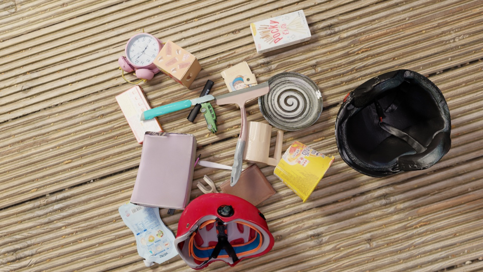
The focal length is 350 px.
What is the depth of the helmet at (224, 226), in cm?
86.8
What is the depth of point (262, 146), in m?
0.90
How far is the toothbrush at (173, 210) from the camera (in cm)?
96.7
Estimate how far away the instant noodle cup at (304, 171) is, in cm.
89.7
